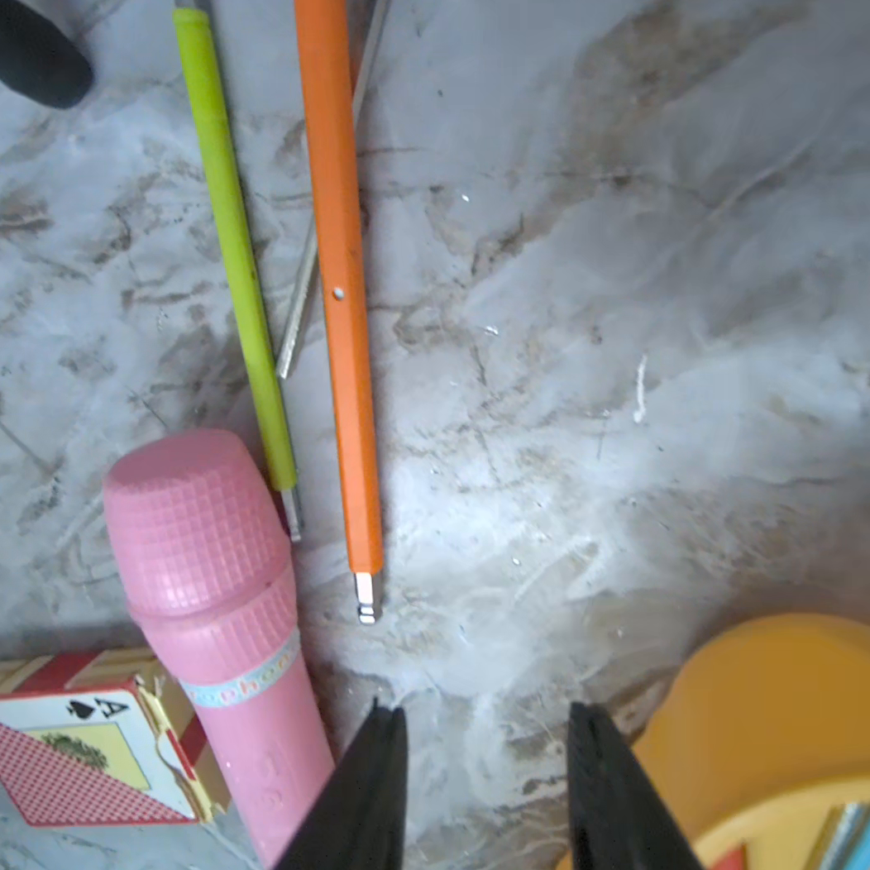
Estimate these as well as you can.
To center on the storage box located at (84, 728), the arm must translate left.
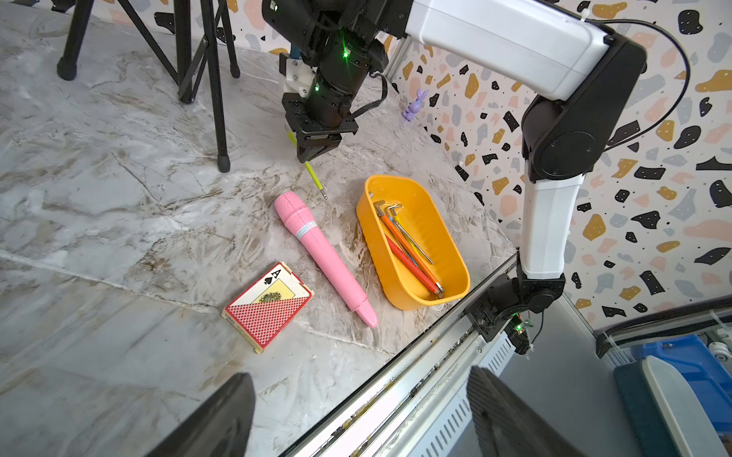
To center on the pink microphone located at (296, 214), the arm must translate left.
